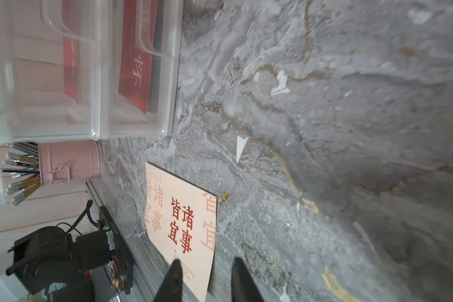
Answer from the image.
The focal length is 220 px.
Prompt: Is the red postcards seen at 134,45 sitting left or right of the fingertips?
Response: left

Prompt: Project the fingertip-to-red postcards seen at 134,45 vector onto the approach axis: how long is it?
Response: 15.2cm

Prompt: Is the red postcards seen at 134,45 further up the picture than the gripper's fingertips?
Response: yes

